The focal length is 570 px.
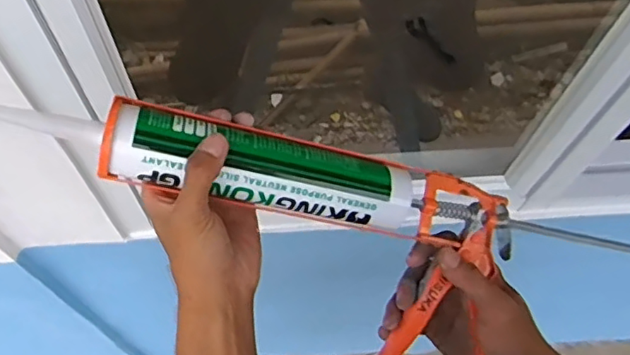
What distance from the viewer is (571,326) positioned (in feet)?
6.570

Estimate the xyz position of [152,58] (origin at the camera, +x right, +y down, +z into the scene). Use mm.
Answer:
(-719, -528, 2463)

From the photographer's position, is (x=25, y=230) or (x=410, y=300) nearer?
(x=410, y=300)

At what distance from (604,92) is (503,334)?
1.388ft

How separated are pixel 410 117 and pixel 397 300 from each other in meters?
1.027

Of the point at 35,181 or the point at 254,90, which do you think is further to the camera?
the point at 254,90

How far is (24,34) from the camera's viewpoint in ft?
1.628

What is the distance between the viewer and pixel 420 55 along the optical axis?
2.415m

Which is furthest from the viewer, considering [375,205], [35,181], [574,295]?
[574,295]

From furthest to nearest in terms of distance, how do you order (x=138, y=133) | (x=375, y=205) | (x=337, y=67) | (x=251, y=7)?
(x=337, y=67), (x=251, y=7), (x=375, y=205), (x=138, y=133)

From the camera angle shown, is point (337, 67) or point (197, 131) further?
point (337, 67)

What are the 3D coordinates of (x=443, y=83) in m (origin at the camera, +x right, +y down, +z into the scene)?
(0.536, -0.393, 2.443)

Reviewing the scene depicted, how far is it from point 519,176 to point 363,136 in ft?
4.958

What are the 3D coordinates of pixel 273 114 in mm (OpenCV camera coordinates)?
(-175, -262, 2374)

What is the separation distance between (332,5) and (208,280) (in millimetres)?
2083

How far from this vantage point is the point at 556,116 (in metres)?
0.783

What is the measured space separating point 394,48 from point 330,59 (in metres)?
0.267

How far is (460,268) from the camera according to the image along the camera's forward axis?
427 mm

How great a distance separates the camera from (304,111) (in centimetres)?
240.7

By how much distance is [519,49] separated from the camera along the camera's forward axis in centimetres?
247.5

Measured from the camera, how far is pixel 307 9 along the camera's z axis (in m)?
2.344

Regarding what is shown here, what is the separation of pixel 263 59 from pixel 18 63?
78.3cm

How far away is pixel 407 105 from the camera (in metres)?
1.422
